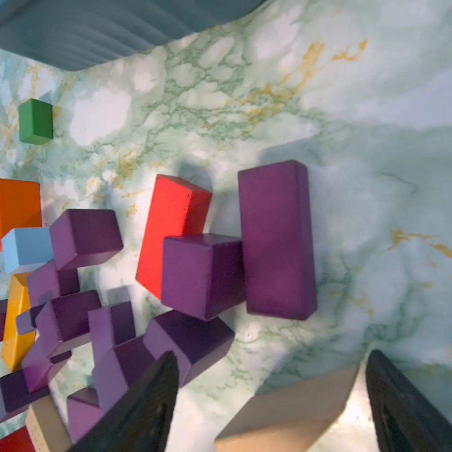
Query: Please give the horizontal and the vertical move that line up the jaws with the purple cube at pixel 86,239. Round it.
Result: 4 inches left, 0 inches up
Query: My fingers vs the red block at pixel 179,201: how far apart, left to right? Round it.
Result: 2 inches left
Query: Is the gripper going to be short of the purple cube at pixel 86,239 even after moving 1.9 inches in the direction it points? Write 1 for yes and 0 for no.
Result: 1
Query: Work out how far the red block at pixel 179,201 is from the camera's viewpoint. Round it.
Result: about 5 inches
